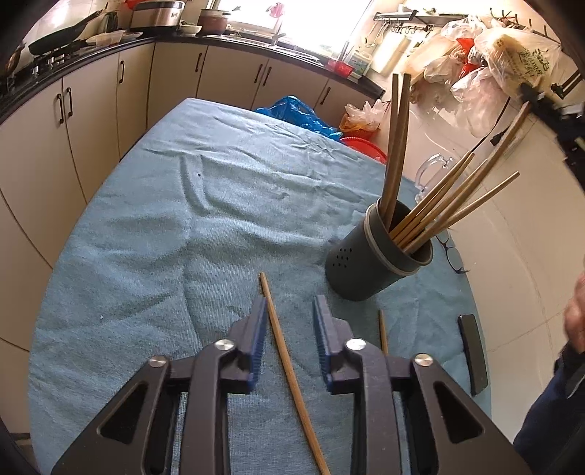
**Estimate the camera's range to the holder located at (x=369, y=266). Give it in cm. A rough figure will do.**
around 20 centimetres

**depth of the point at (x=169, y=266)
Give it in cm. A rough figure will do.**
around 19 centimetres

**Is the point at (x=151, y=324) nearer the camera than the counter located at (x=146, y=238), or is it the reverse?**
the point at (x=151, y=324)

**please estimate depth for the point at (x=347, y=230)
Give it in cm. A rough figure will do.**
around 32 centimetres

**what is distance of the chopstick located at (x=288, y=365) to the camera
Give it in cm. A rough figure will do.**
around 18 centimetres

**The holder located at (x=369, y=266) and the counter located at (x=146, y=238): distance in cm? A rough figure will do.**
around 22 centimetres

